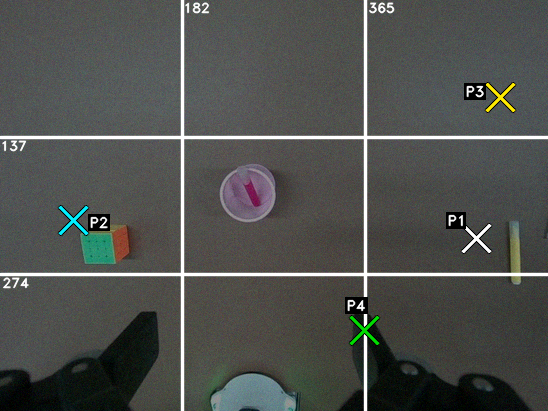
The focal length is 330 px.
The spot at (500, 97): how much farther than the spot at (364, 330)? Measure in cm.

44.4

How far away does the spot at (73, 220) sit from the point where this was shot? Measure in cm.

65.4

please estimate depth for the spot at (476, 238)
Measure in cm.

63.4

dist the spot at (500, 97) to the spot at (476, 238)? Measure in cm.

25.8

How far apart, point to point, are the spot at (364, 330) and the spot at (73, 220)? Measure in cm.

68.2

